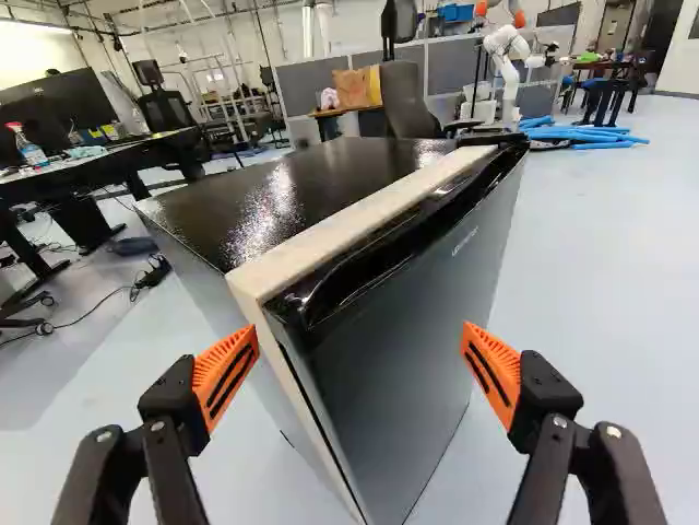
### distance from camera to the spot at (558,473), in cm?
Looks like 8.7 centimetres.

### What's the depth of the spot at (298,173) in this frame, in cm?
40.3 centimetres or so.

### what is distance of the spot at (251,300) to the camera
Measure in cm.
The spot at (251,300) sits about 17.7 centimetres away.

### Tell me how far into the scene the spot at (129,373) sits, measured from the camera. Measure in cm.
Approximately 108.8 centimetres.

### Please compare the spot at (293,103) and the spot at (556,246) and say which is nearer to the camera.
The spot at (556,246) is closer to the camera.

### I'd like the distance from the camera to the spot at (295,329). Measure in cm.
It's roughly 16.3 centimetres from the lens.

